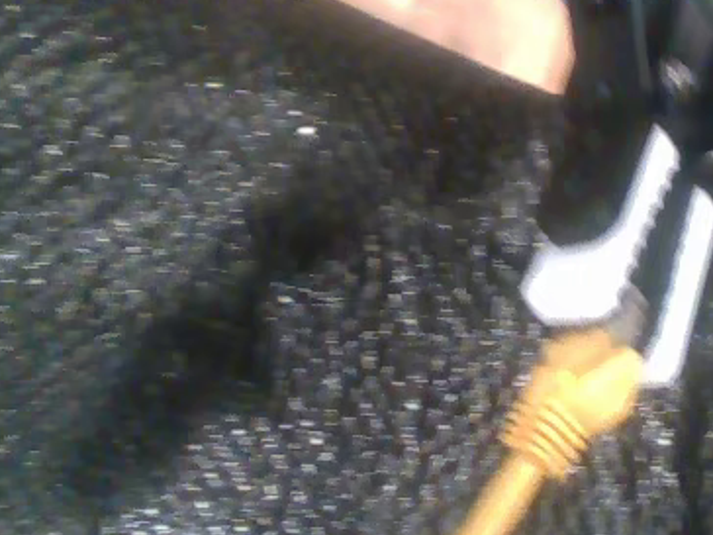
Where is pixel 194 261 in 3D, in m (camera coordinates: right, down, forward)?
(-0.069, -0.002, 0.521)

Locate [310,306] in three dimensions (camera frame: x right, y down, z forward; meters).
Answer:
(-0.020, 0.017, 0.530)

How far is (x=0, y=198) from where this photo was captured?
506 mm

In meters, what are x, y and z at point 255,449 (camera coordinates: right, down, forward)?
(-0.043, 0.078, 0.514)

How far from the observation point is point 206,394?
0.513 m

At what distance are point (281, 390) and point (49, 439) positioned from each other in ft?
0.313

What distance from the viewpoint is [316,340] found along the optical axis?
529mm

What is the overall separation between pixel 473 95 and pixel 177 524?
0.238m

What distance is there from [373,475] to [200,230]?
5.14 inches

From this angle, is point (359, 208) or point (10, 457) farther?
point (359, 208)

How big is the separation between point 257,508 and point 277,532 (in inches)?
0.52

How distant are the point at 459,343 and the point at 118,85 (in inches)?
7.40

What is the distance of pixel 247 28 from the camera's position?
0.546 m

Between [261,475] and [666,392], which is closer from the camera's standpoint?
[261,475]

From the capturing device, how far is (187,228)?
522 mm

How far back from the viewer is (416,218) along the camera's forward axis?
549 millimetres

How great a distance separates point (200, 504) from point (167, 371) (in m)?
0.057

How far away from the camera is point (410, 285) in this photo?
544mm

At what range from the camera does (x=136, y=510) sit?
49.8cm

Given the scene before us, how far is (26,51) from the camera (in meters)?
0.519

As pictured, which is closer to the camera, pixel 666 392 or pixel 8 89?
pixel 8 89
